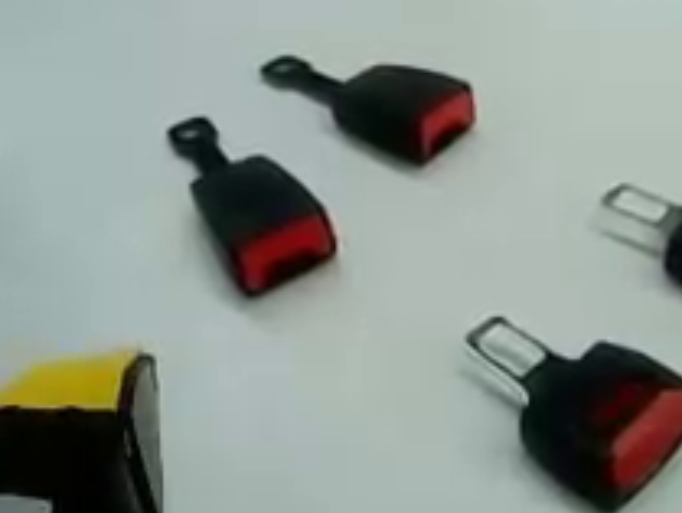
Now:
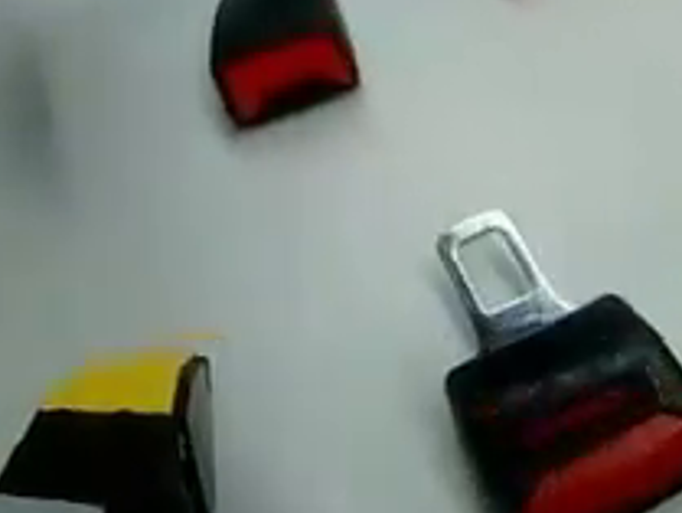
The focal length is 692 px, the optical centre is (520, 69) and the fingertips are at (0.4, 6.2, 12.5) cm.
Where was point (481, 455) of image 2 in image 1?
[555, 457]
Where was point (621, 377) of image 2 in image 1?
[634, 375]
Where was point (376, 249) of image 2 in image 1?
[406, 364]
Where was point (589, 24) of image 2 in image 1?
[488, 189]
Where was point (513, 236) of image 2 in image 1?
[514, 324]
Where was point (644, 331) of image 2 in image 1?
[633, 353]
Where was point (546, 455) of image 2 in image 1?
[609, 430]
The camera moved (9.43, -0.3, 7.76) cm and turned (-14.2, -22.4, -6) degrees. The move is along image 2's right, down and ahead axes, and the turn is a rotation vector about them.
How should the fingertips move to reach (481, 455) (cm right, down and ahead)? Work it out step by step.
Match in image 1: (555, 457)
Lens distortion: large, but it mostly cancels out here
Corrected for the turn = (555, 457) rotated by (14.2, 22.4, 6) degrees = (795, 292)
Parallax in x = 795 - 481 = 314 px
Pixels from centre = 795 - 520 = 275 px
Depth = (focal length * move right - pixels from centre * move ahead) / parallax = (692 * 9.43 - 275 * 7.76) / 314 = (6525.56 - 2134) / 314 = 4391.56 / 314 = 14.0 cm
Right of the camera ~ -0.9 cm
Down from the camera ~ 8.8 cm
Offset = (right, down, depth) - fingertips = (-0.9, 8.8, 14.0) - (0.4, 6.2, 12.5) = (-1.3, 2.6, 1.5) cm
Between the fingers? no
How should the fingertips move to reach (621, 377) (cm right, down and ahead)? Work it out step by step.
Match in image 1: (634, 375)
Lens distortion: large, but it mostly cancels out here
Corrected for the turn = (634, 375) rotated by (14.2, 22.4, 6) degrees = (897, 238)
Parallax in x = 897 - 621 = 276 px
Pixels from centre = 897 - 520 = 377 px
Depth = (focal length * move right - pixels from centre * move ahead) / parallax = (692 * 9.43 - 377 * 7.76) / 276 = (6525.56 - 2925.52) / 276 = 3600.04 / 276 = 13.0 cm
Right of the camera ~ 2.1 cm
Down from the camera ~ 6.3 cm
Offset = (right, down, depth) - fingertips = (2.1, 6.3, 13.0) - (0.4, 6.2, 12.5) = (1.7, 0.1, 0.5) cm
Between the fingers? yes
